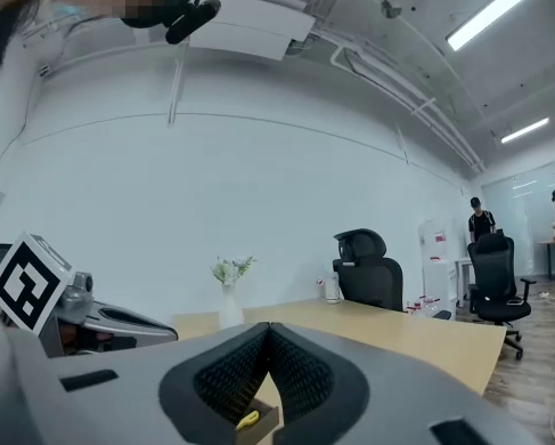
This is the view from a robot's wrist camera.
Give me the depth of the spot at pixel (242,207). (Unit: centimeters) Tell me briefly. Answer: From where the picture was taken, the spot at pixel (242,207) is about 106.5 cm away.
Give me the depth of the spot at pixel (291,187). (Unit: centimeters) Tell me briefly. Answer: From where the picture was taken, the spot at pixel (291,187) is about 121.5 cm away.
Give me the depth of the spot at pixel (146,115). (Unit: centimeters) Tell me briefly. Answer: From where the picture was taken, the spot at pixel (146,115) is about 101.3 cm away.
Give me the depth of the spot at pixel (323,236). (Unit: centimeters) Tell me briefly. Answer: From where the picture was taken, the spot at pixel (323,236) is about 120.1 cm away.
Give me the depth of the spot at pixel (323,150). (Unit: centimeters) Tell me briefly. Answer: From where the picture was taken, the spot at pixel (323,150) is about 142.0 cm away.
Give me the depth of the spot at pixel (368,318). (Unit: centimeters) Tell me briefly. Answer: From where the picture was taken, the spot at pixel (368,318) is about 60.2 cm away.
